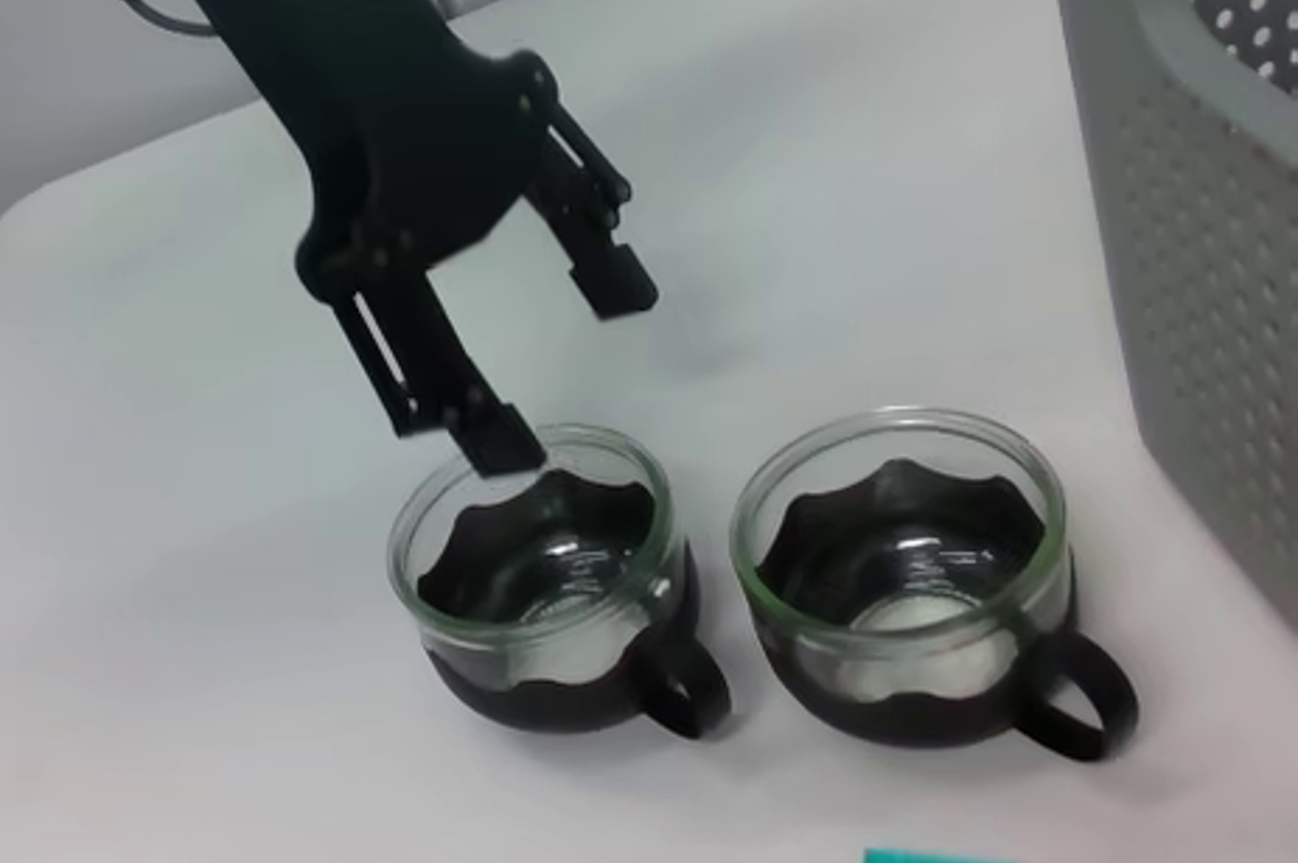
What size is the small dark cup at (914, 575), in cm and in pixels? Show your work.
Real span ≈ 7.9 cm
Edge pixels: (858, 418), (973, 740)
Span in pixels = √((973 - 858)² + (740 - 418)²) = 342 px
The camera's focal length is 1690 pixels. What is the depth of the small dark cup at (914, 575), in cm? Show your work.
Distance from the camera = focal length × real span / span in pixels = 1690 × 7.9 / 342 = 39.0 cm
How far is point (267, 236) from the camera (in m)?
0.679
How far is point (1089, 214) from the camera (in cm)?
52.0
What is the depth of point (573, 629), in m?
0.409
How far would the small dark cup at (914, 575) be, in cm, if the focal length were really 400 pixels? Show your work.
Distance from the camera = focal length × real span / span in pixels = 400 × 7.9 / 342 = 9.2 cm
